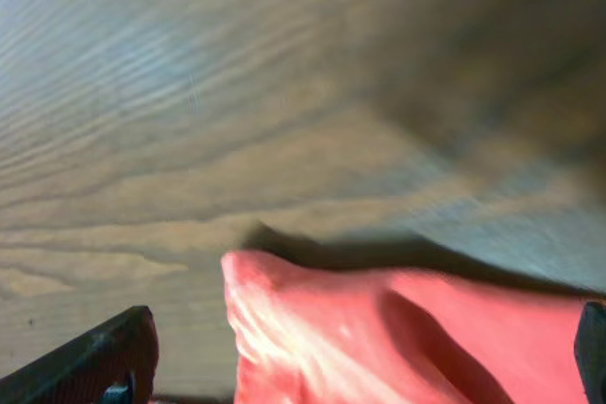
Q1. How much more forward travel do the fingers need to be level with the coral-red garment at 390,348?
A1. 4.4cm

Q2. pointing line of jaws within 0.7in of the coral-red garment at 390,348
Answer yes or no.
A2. No

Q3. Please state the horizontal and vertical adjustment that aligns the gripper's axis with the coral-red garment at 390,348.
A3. Right: 0.9cm, then down: 4.5cm

